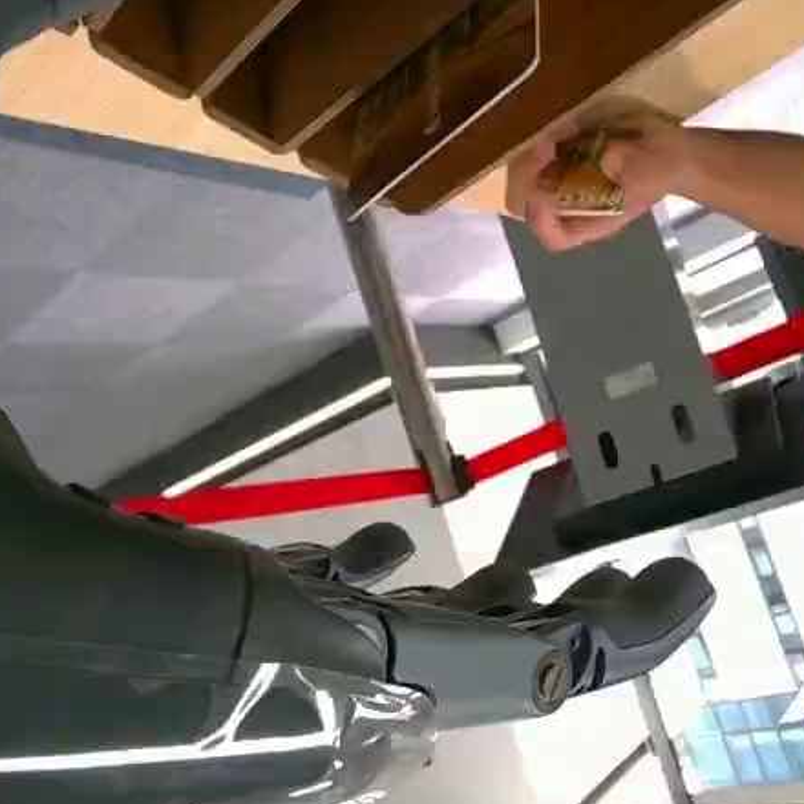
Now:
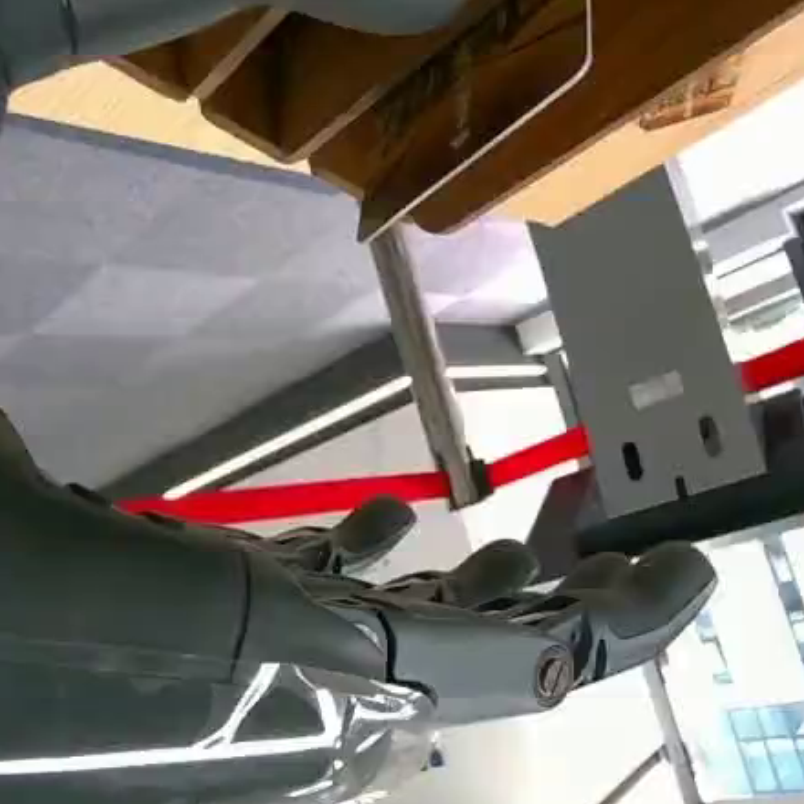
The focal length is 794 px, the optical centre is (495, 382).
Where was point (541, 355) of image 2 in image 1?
[519, 354]
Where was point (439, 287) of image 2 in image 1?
[417, 289]
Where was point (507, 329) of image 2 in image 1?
[484, 329]
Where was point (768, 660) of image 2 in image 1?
[751, 654]
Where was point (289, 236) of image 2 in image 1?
[268, 240]
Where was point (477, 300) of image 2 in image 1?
[455, 301]
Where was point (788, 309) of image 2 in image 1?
[760, 306]
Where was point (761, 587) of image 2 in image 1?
[743, 582]
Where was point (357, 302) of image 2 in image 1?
[336, 303]
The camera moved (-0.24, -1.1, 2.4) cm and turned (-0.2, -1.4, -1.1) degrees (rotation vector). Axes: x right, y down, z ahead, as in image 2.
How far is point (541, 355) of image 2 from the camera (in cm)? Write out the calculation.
Match in image 1: (519, 354)
Lens distortion: small
Without the rotation = (519, 354) rotated by (0.2, 1.4, 1.1) degrees = (539, 352)
Parallax in y = 352 − 355 = -3 px, too small to triangulate
Depth by eye ≈ 408.3 cm
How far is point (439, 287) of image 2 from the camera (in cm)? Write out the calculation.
Match in image 1: (417, 289)
Lens distortion: small
Without the rotation = (417, 289) rotated by (0.2, 1.4, 1.1) degrees = (438, 285)
Parallax in y = 285 − 287 = -2 px, too small to triangulate
Depth by eye ≈ 306.9 cm
